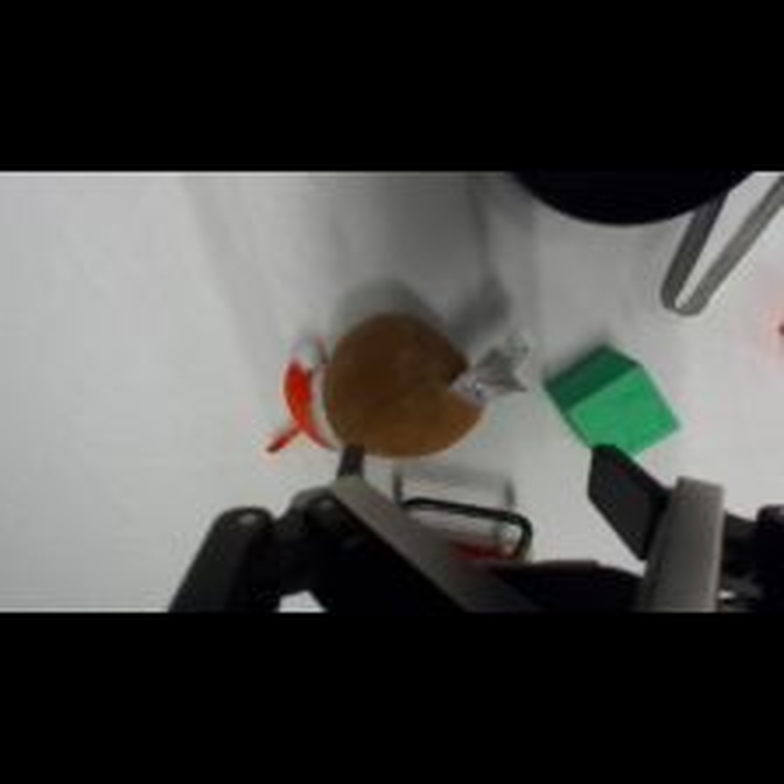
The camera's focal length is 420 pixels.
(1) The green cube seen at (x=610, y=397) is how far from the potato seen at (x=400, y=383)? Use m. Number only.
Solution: 0.142
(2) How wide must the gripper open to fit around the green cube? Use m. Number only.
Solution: 0.055
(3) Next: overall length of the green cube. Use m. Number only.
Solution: 0.078
